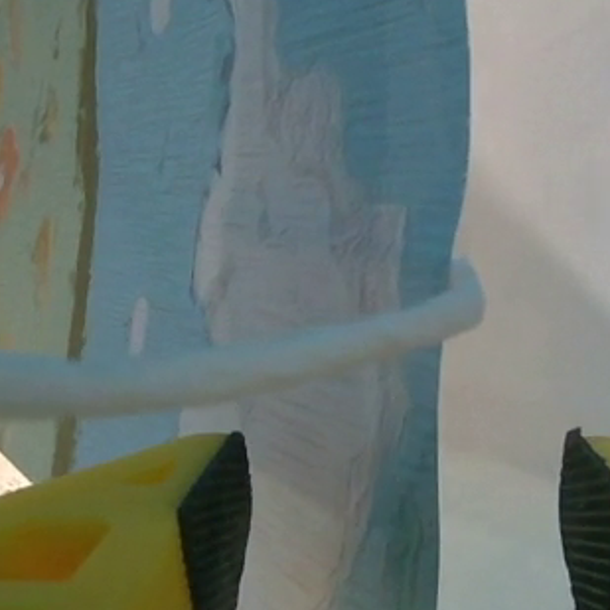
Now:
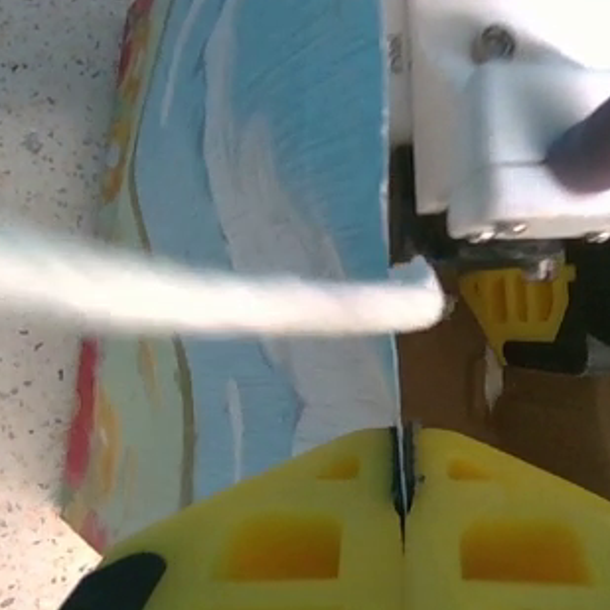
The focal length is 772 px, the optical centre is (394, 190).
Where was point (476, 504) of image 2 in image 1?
on the gripper
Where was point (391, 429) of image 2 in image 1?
on the gripper
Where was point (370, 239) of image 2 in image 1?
moved
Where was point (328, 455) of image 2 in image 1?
on the gripper
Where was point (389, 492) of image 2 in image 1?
on the gripper
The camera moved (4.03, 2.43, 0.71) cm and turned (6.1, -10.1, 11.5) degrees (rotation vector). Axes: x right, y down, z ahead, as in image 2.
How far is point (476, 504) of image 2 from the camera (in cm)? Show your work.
Same point in image 1: it moves with the camera, so can't triangulate
Depth by eye ≈ 7.0 cm
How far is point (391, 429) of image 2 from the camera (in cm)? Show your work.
Same point in image 1: it moves with the camera, so can't triangulate
Depth by eye ≈ 9.1 cm
